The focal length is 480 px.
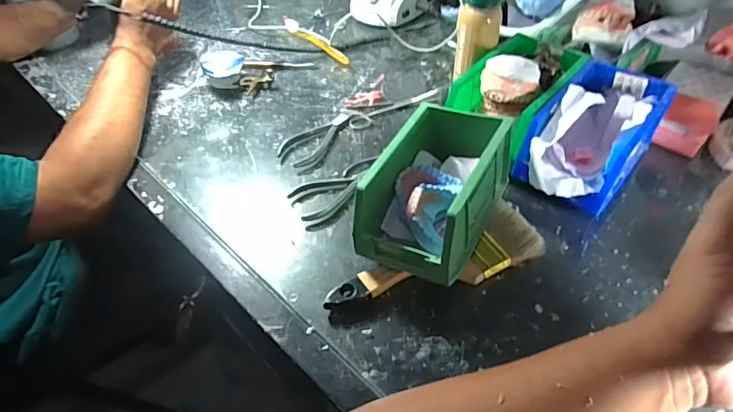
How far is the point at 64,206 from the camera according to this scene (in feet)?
1.69

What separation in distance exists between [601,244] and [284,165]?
370 millimetres

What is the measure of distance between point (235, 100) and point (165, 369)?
2.328ft

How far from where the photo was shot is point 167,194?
1.864ft

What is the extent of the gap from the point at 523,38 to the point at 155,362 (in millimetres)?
996

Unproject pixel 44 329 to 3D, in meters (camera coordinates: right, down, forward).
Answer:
(-0.466, 0.179, 0.682)

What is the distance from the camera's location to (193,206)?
0.56 metres

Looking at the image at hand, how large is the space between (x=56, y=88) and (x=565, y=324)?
774 millimetres

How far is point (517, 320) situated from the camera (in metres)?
0.45

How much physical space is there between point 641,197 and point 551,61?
191 millimetres

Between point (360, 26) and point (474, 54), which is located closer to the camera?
point (474, 54)

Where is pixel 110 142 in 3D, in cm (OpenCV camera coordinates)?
(-30.1, -7.5, 55.5)

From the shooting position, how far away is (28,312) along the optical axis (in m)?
0.68

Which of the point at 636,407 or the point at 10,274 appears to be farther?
the point at 10,274

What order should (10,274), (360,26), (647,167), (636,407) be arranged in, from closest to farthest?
(636,407), (647,167), (10,274), (360,26)

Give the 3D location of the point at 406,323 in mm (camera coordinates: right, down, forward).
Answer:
(37, 110, 447)

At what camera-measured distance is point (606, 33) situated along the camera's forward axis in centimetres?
60.1

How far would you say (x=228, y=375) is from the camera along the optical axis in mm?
1124

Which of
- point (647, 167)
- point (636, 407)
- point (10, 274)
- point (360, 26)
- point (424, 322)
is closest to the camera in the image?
point (636, 407)

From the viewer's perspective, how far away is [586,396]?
0.30 metres

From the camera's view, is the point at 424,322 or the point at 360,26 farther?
the point at 360,26

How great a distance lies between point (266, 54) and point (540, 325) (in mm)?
578

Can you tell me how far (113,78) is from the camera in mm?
599
